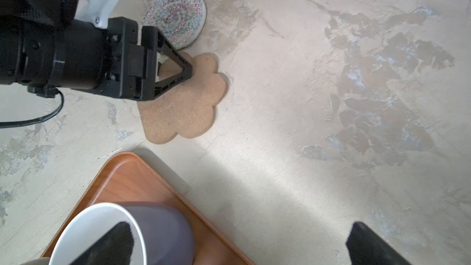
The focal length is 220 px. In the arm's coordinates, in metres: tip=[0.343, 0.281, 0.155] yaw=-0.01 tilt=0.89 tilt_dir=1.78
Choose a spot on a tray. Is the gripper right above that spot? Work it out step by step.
Tray: at (126, 181)
Spot straight below the gripper: (275, 221)
Gap right in the image ≈ -0.177 m
Gap up in the image ≈ 0.041 m
Image right, in the arm's axes = (cos(yaw), sin(yaw)) = (cos(-0.01), sin(-0.01)) = (1.000, -0.010)
Image up, in the arm's axes = (-sin(yaw), cos(yaw)) = (0.010, 1.000)
Move = gap right × image right + gap up × image up = -0.177 × (1.000, -0.010) + 0.041 × (0.010, 1.000) = (-0.177, 0.043) m
Target = tip + move = (0.343, 0.281) + (-0.177, 0.043) = (0.166, 0.324) m
Distance to move = √((-0.177)² + 0.043²) = 0.182 m
Lined up (within 0.02 m)? 0.182 ≥ 0.02, so no
